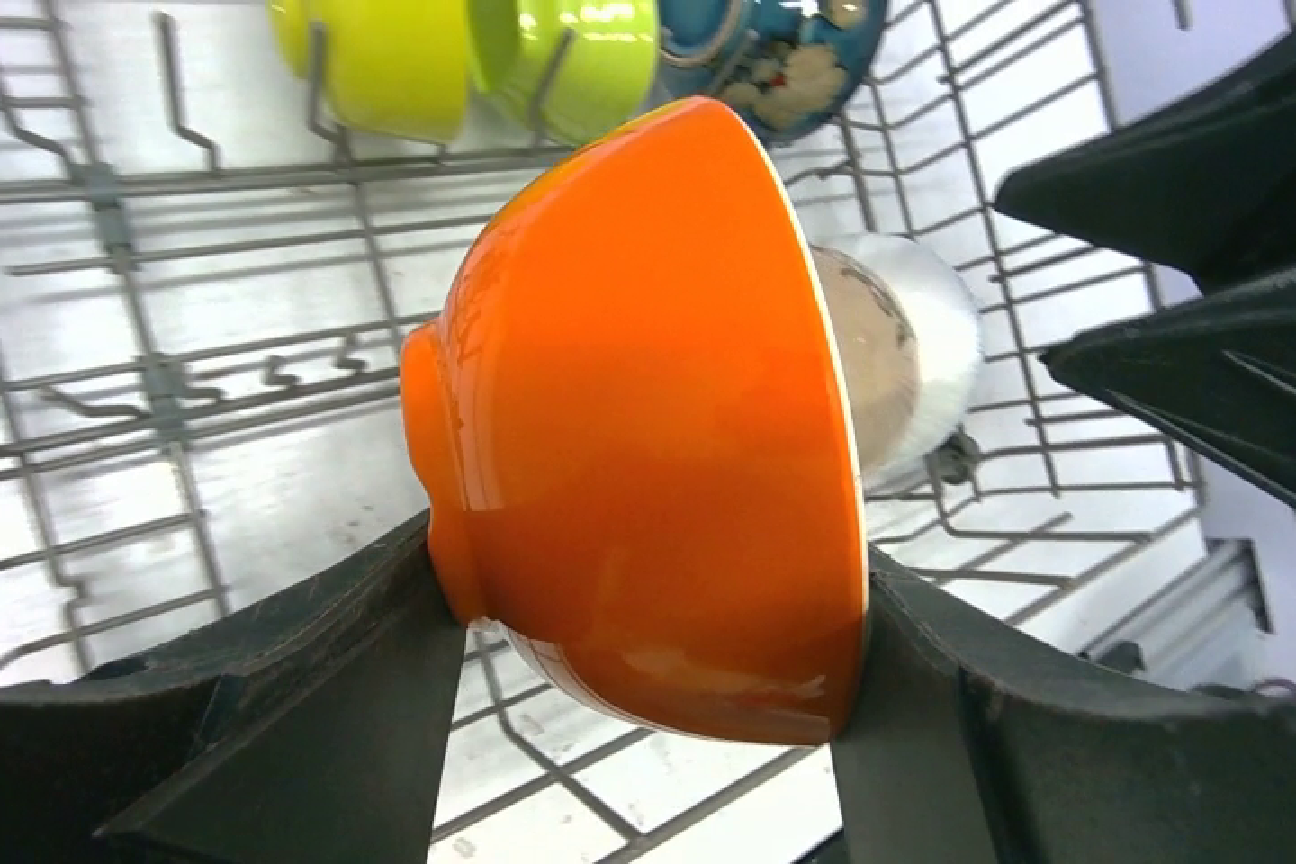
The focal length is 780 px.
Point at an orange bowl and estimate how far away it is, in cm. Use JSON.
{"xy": [627, 400], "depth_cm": 9.8}
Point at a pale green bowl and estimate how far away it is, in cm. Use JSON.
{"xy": [602, 85], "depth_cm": 31.0}
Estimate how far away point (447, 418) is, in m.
0.113
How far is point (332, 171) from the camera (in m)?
0.339
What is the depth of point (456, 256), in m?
0.376
